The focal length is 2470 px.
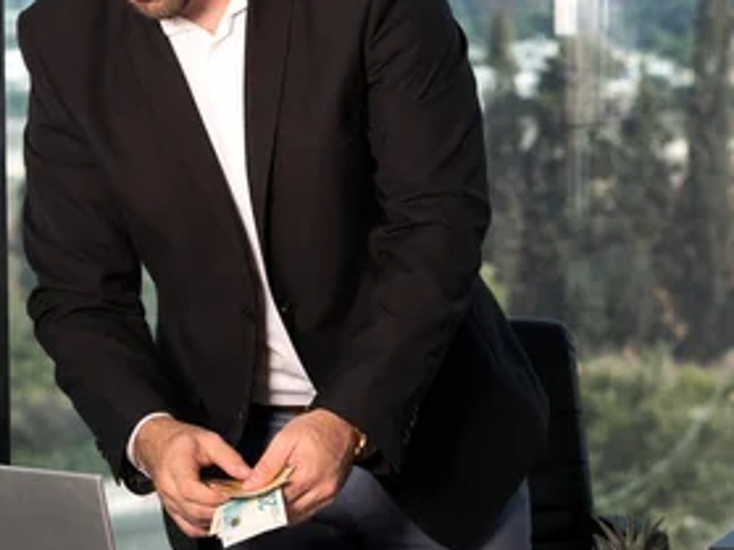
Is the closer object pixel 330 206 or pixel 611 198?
pixel 330 206

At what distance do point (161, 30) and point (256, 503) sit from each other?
724 mm

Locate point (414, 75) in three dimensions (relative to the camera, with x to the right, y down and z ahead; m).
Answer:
(0.06, -0.25, 3.04)

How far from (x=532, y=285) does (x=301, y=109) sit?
1615 mm

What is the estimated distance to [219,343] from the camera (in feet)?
10.1

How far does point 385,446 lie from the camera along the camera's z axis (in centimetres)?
285

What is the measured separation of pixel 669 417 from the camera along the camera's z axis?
14.8 feet

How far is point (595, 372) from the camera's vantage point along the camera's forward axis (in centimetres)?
456

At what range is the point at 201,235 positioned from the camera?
306 centimetres

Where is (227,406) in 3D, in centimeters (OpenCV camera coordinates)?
(-17, 16, 307)

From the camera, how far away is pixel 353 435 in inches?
111

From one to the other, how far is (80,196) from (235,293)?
0.77ft

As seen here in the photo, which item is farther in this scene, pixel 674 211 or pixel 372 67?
pixel 674 211

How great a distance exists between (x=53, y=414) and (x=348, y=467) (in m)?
1.44

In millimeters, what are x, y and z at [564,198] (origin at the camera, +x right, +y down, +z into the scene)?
(363, -140, 4552)

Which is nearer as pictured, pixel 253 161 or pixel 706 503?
pixel 253 161

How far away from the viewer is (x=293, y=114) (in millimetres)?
3041

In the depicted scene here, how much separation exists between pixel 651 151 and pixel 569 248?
0.24 metres

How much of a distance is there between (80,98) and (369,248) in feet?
1.33

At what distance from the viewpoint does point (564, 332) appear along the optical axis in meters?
3.97

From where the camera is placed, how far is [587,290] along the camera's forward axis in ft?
14.9
